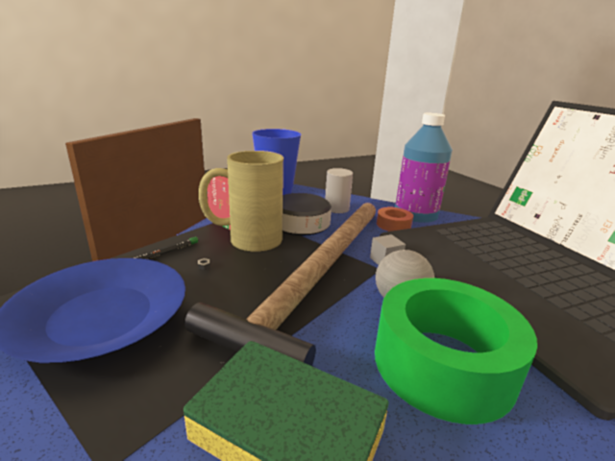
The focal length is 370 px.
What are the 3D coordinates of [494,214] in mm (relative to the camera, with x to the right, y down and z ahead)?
(286, -24, 569)

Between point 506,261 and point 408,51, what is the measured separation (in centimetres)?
132.4

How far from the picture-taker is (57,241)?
2355 millimetres

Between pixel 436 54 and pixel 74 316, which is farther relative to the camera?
pixel 436 54

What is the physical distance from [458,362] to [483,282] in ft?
0.607

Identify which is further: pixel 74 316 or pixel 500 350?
pixel 74 316

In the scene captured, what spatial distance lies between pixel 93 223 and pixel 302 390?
172.9cm

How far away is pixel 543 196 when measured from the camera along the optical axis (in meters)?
0.511

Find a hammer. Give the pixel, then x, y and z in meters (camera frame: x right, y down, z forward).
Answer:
[279,303], at (-0.025, 0.065, 0.332)

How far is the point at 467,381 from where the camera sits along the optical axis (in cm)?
24.1

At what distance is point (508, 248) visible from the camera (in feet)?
1.575

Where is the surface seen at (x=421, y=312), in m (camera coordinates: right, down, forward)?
(0.101, 0.073, 0.330)

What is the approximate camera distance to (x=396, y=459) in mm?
233

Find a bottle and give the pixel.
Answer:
[425, 170]

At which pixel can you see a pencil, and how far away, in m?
[167, 249], 0.449 m

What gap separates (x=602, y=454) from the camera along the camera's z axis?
9.52 inches

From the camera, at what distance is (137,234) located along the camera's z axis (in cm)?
193.1

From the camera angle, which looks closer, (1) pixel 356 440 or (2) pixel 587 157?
(1) pixel 356 440

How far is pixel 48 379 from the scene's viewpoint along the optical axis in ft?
0.900

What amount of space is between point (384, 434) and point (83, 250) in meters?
2.474

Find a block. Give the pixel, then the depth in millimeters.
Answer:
(384, 247), 434 millimeters
